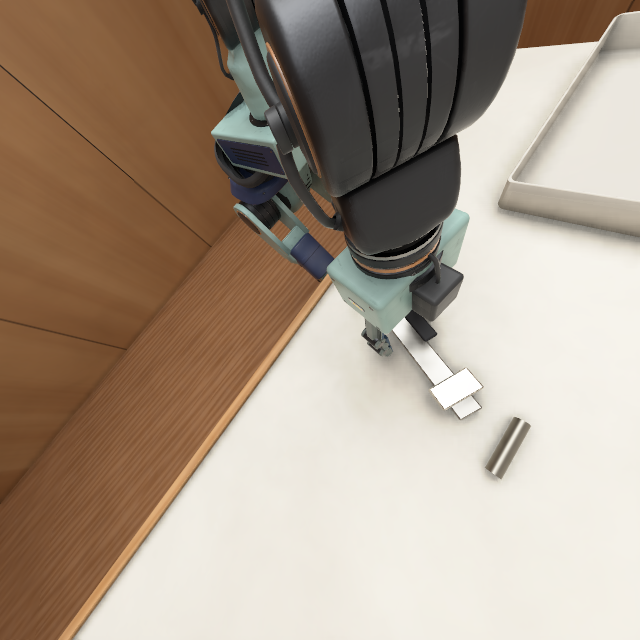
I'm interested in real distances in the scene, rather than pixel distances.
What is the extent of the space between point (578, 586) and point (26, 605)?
2429 millimetres

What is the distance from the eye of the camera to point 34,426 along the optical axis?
1.524m

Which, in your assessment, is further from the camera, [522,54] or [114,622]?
[522,54]

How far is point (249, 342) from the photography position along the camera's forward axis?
136.9 centimetres

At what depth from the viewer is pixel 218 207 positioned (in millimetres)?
1743

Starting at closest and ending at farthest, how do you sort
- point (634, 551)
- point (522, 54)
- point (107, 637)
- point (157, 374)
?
point (634, 551) → point (107, 637) → point (522, 54) → point (157, 374)

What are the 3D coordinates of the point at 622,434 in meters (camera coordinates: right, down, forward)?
(0.306, 0.116, 0.234)

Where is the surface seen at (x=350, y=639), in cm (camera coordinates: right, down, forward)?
(3.2, 34.0, 24.7)

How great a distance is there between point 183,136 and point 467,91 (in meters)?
1.896

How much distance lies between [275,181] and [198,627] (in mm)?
798

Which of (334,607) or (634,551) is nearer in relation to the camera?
(634,551)

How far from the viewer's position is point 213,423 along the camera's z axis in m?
1.251

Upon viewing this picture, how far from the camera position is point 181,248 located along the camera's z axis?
1.684 metres

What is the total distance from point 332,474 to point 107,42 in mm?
1909

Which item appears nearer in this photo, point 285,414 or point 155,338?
point 285,414

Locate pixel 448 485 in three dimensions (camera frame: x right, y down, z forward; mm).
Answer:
(147, 190, 265)

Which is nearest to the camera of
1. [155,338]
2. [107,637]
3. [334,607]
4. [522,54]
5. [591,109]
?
[334,607]

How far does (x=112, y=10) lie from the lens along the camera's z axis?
1020 millimetres

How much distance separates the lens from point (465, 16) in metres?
0.060

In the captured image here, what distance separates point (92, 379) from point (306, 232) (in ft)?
6.476

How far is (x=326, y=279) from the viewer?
42.1 cm

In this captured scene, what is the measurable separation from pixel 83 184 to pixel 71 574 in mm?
2028

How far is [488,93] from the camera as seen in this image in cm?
7.6
